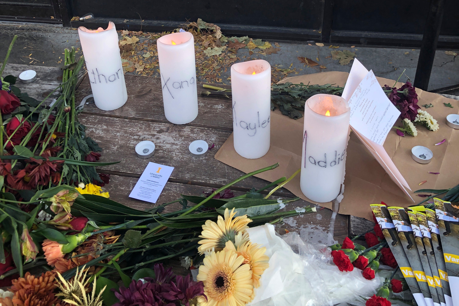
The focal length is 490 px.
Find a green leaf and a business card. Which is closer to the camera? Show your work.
Green leaf: at (250, 206), depth ≈ 74.7 cm
Business card: at (151, 182), depth ≈ 89.3 cm
Comparison: 74.7 < 89.3
Closer: green leaf
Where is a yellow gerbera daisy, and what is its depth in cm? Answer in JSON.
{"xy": [221, 231], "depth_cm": 65.5}
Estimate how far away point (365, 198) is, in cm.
84.8
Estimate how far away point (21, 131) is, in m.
0.844
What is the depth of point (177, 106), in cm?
99.7
